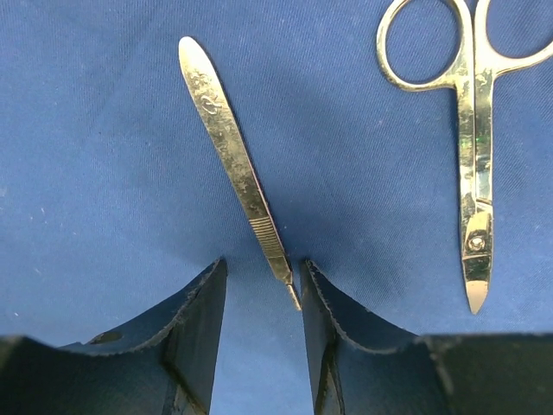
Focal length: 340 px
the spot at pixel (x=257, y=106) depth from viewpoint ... 112 mm
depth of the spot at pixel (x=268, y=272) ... 150 mm
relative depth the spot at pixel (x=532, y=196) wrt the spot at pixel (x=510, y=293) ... -24 mm
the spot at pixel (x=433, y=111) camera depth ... 108 mm
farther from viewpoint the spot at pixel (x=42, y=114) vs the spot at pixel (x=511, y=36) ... the spot at pixel (x=42, y=114)
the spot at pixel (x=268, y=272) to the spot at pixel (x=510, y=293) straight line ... 105 mm
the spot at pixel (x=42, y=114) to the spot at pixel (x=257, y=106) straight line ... 78 mm
